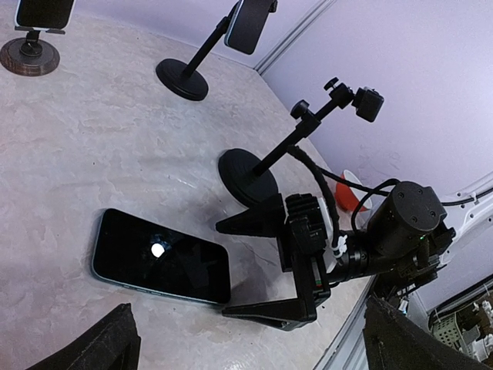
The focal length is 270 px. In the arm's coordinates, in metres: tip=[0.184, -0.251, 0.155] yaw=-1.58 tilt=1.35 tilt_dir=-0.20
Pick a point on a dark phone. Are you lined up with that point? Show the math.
Dark phone: pixel (58, 15)
Going straight down, the gripper lands at: (129, 358)
Gap right in the picture ≈ -0.235 m
Gap up in the picture ≈ 0.272 m
Picture right, in the arm's axes = (cos(yaw), sin(yaw)) = (cos(-1.58), sin(-1.58)) = (-0.009, -1.000)
Picture up, in the arm's axes = (-sin(yaw), cos(yaw)) = (1.000, -0.009)
Move = gap right · picture right + gap up · picture up = -0.235 · (-0.009, -1.000) + 0.272 · (1.000, -0.009) = (0.274, 0.233) m
New position = tip + move = (0.184, -0.251) + (0.274, 0.233) = (0.458, -0.018) m
Distance to move = √(0.274² + 0.233²) = 0.360 m
Lined up (within 0.02 m)? 0.360 ≥ 0.02, so no
